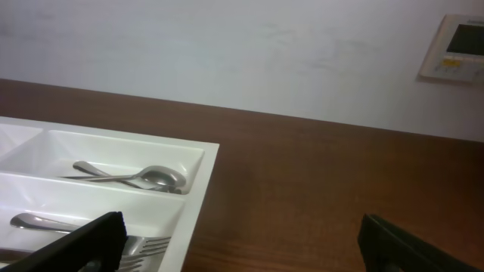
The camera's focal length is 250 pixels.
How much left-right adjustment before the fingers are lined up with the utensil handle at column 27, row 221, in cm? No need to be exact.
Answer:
About 25 cm to the left.
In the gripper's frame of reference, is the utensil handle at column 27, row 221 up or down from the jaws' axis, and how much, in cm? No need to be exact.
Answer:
Go 14 cm down.
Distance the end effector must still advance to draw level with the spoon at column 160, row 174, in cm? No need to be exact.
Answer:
23 cm ahead.
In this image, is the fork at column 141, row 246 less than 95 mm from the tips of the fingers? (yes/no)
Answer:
No.
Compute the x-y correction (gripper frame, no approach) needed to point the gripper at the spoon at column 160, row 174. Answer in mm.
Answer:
You'd move 118 mm to the left and 131 mm down.
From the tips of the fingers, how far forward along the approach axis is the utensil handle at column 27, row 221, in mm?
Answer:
Roughly 140 mm.
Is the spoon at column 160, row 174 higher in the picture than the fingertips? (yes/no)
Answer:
Yes.
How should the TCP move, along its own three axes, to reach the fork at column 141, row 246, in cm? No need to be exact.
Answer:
Measured from the fingertips in gripper coordinates, the fork at column 141, row 246 lies 11 cm to the left, 15 cm down and 12 cm forward.
